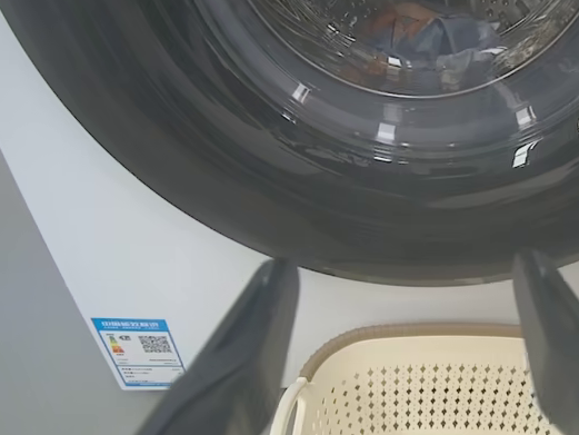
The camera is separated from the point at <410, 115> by 37 centimeters.
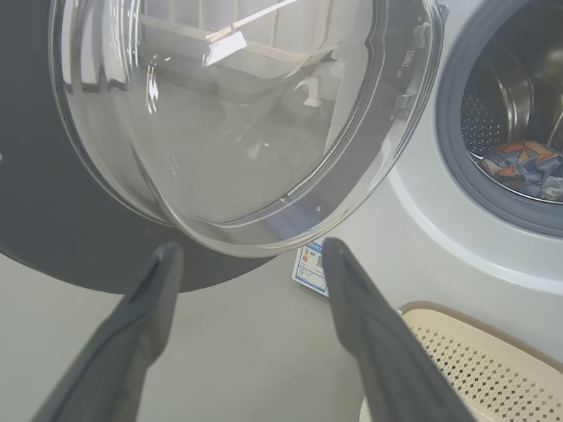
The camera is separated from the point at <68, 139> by 20 centimeters.
